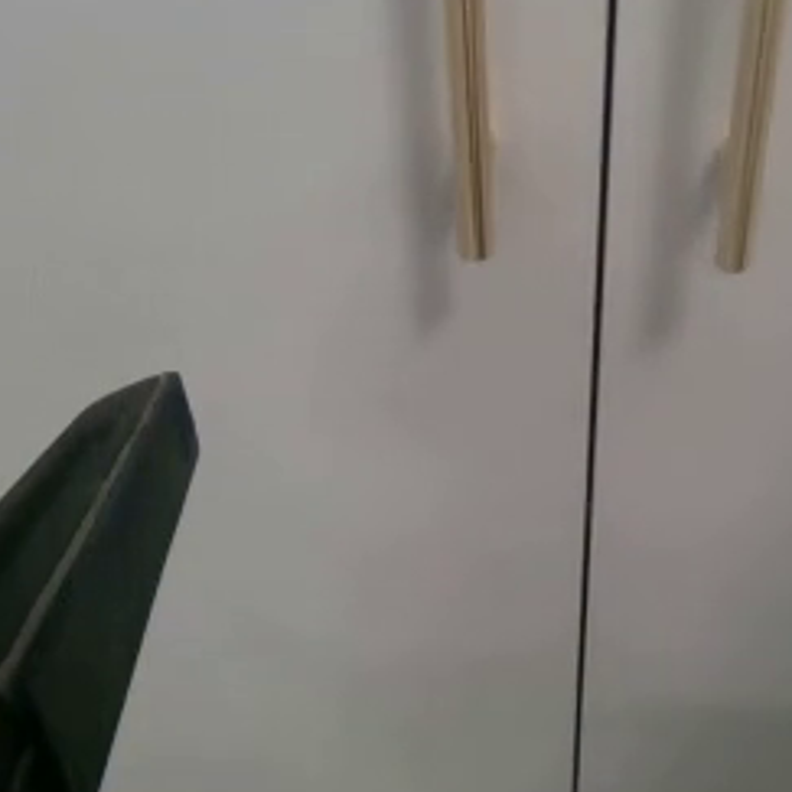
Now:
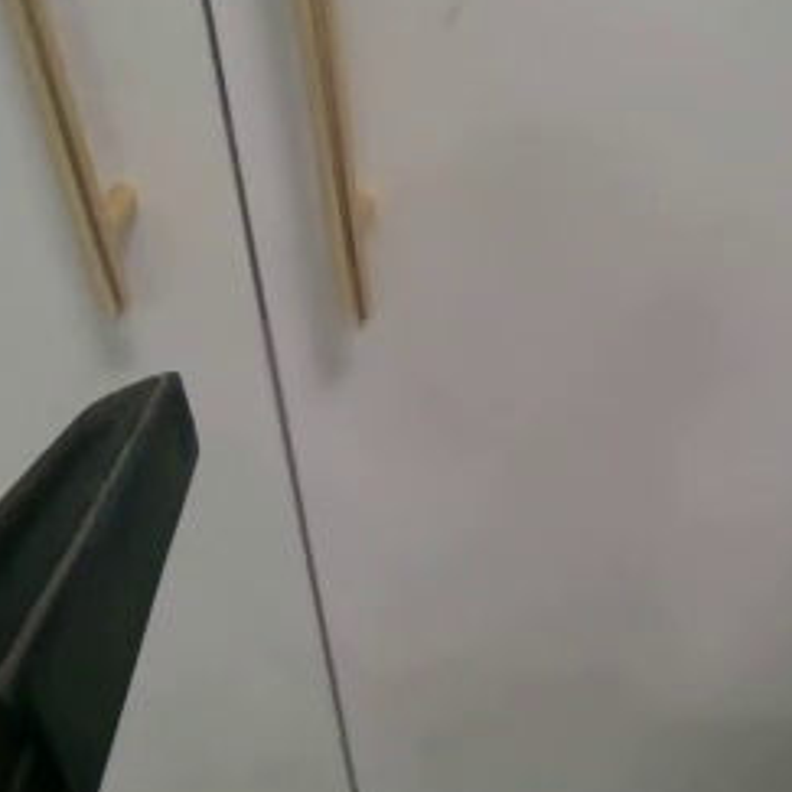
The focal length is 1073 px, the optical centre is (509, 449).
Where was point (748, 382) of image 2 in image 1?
out of view
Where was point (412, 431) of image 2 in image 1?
[729, 402]
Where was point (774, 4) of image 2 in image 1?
out of view
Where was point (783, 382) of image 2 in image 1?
out of view
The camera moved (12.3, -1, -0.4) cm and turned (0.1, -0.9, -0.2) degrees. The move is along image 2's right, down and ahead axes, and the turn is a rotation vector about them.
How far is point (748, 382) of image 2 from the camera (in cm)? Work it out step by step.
Match in image 1: out of view, so can't triangulate
Depth by eye ≈ 37.0 cm
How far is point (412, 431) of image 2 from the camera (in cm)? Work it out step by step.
Match in image 1: (729, 402)
Lens distortion: small
Corrected for the turn = (729, 402) rotated by (-0.1, 0.9, 0.2) degrees = (747, 405)
Disparity in x = 747 - 412 = 335 px
Pixels from centre = 747 - 509 = 238 px
Depth = (focal length · move right - pixels from centre · move ahead) / disparity = (1073 · 12.3 - 238 · (-0.4)) / 335 = (13197.9 - (-95.2)) / 335 = 13293.1 / 335 = 39.7 cm
